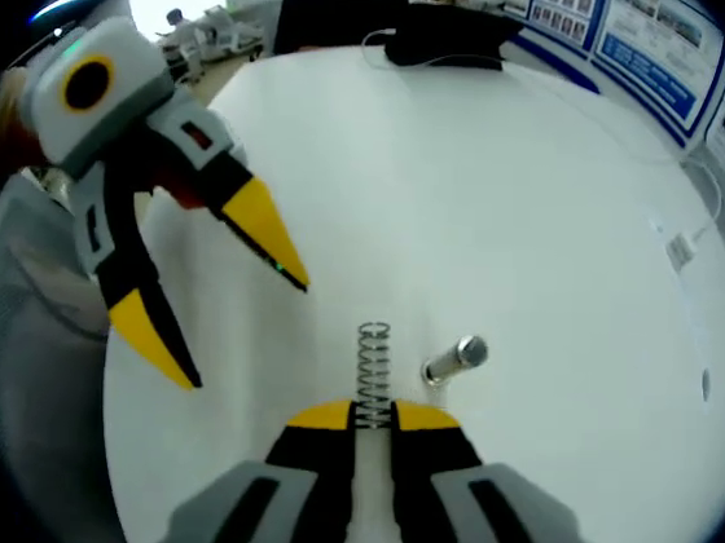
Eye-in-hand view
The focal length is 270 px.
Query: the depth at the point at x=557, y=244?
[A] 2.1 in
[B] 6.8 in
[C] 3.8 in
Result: [B]
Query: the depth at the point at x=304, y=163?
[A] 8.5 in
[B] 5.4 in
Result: [A]
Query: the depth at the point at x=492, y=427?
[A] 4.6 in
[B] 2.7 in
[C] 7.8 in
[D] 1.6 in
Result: [A]
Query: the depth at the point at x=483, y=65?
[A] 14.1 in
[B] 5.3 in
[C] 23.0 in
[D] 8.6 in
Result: [A]
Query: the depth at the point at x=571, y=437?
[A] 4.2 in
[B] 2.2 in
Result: [A]
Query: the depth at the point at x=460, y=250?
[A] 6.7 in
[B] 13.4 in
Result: [A]
